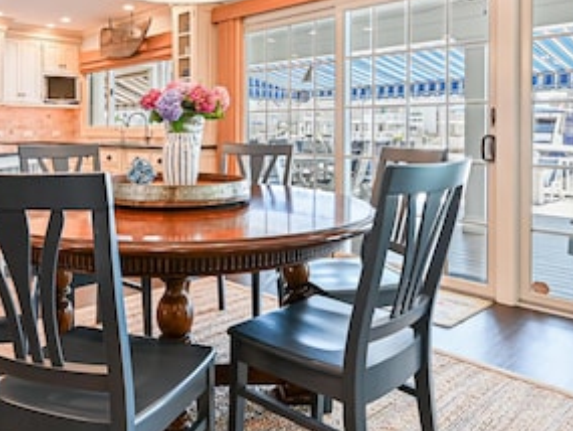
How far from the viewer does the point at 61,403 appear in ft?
3.87

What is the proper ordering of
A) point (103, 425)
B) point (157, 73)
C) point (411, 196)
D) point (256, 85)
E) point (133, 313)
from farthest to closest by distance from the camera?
point (157, 73) → point (256, 85) → point (133, 313) → point (411, 196) → point (103, 425)

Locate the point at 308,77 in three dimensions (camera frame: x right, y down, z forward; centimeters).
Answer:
(16, -112, 429)

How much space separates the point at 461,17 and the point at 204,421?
2978mm

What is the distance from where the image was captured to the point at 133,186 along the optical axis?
1782mm

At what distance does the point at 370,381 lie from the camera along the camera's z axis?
4.69ft

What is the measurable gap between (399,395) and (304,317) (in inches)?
31.2

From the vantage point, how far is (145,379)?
1.28 m

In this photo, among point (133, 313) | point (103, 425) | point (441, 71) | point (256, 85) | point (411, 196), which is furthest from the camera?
point (256, 85)

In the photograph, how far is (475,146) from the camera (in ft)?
11.6

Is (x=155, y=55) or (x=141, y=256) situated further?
(x=155, y=55)

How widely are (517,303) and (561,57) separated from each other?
4.65 ft

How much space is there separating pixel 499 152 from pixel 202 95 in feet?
6.96

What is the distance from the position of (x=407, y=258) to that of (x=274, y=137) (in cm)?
326

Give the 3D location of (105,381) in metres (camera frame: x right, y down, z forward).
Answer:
(-0.36, 0.32, 1.08)

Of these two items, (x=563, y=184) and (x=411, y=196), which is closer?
(x=411, y=196)

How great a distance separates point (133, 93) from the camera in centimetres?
644

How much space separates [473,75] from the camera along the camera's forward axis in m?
3.47

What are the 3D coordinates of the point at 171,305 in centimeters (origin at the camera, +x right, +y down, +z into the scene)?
(-34, 25, 158)

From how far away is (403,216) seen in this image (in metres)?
2.28

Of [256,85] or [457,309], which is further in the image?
[256,85]

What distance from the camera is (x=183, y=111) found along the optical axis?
75.2 inches

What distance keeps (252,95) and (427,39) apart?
161 centimetres
